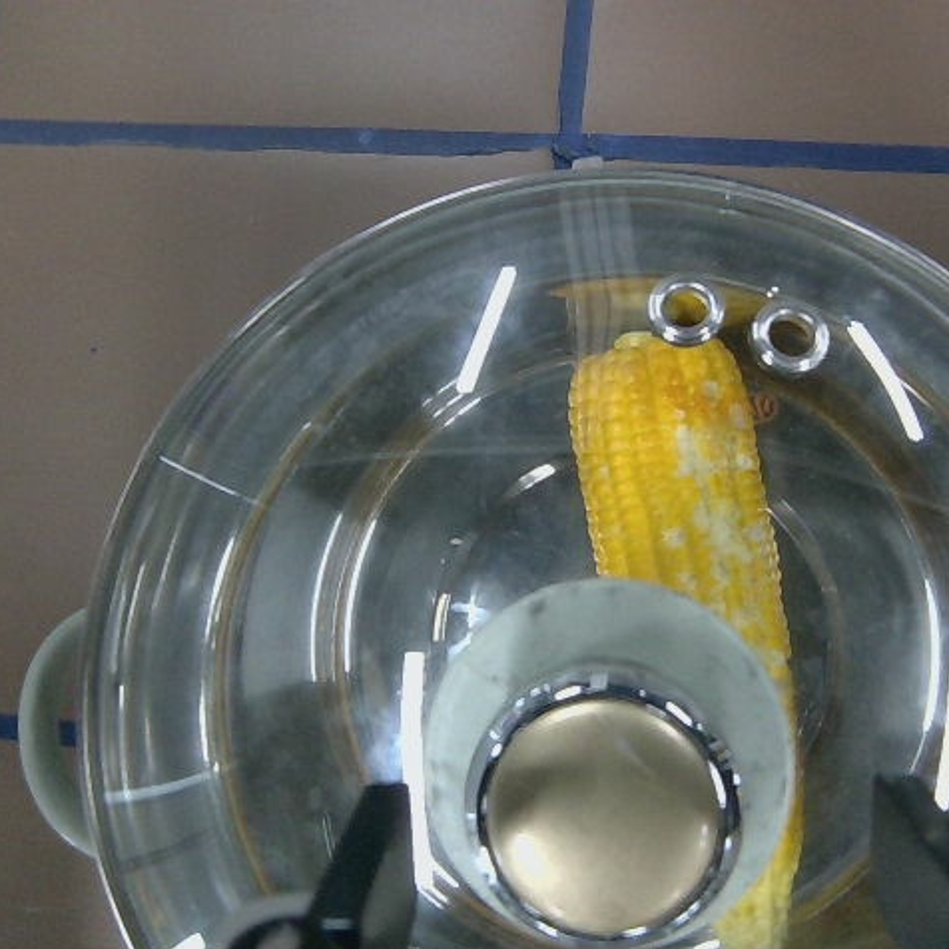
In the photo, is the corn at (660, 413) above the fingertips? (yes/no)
Yes

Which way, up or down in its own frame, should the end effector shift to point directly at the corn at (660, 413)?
Up

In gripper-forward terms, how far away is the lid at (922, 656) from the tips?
10.8 centimetres

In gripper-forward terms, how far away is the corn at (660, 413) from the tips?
9.4 centimetres

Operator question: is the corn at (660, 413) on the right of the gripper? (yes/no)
Yes

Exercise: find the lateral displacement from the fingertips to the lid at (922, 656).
Right: 9.0 centimetres

